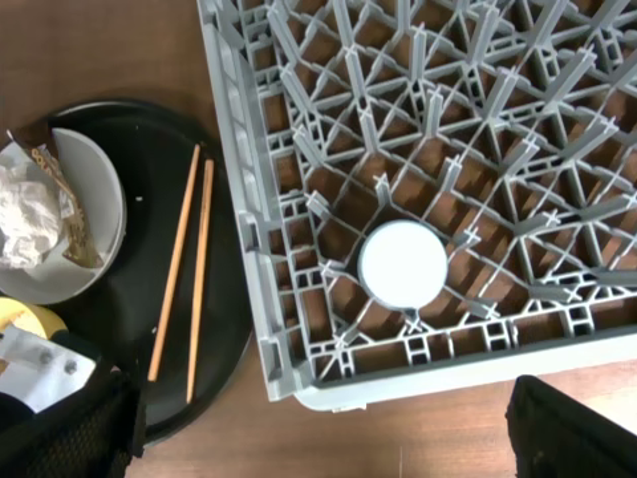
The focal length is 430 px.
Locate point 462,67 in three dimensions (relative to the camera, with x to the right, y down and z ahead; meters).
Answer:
(0.130, -0.155, 0.387)

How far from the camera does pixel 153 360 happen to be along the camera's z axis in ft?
1.406

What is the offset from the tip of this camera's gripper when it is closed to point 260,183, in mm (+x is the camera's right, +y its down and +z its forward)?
(-50, -82, 276)

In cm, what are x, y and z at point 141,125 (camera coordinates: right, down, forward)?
(-19.1, -12.2, 46.3)

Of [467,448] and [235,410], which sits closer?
[467,448]

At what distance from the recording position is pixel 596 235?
1.174ft

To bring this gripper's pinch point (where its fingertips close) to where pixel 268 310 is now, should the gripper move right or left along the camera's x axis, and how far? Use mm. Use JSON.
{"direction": "left", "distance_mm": 37}

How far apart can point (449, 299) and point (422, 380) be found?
0.074m

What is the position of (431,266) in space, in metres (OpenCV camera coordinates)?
(0.076, 0.018, 0.287)

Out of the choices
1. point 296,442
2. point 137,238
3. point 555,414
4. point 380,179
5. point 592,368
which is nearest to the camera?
point 555,414

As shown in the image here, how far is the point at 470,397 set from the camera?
1.234 ft

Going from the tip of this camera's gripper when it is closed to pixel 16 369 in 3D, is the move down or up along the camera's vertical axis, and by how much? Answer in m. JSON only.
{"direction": "down", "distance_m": 0.049}

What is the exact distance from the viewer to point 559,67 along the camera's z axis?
37.6 centimetres

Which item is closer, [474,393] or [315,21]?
[474,393]

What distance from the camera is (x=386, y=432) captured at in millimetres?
387

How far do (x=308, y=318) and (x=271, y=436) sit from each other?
11.8 centimetres

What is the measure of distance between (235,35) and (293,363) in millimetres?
306

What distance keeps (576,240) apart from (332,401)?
0.247m

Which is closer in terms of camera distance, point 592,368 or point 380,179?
point 380,179

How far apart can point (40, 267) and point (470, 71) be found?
1.595ft

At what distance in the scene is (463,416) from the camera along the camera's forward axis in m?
0.376

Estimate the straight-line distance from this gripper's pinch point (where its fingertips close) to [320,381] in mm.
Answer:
302

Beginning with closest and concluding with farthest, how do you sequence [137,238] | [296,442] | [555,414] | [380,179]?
[555,414]
[380,179]
[296,442]
[137,238]

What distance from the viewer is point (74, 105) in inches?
18.02

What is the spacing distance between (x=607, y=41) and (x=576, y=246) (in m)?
0.178

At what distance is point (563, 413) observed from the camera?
75mm

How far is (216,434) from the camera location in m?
0.417
